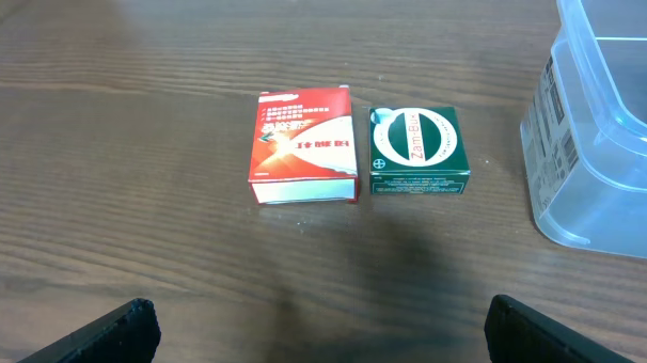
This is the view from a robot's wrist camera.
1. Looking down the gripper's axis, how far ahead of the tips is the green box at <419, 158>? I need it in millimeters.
143 mm
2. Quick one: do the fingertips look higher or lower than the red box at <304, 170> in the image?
Lower
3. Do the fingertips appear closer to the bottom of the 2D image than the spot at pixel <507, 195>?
Yes
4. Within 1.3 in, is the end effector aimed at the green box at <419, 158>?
No
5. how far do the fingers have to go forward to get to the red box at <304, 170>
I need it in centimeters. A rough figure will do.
14 cm
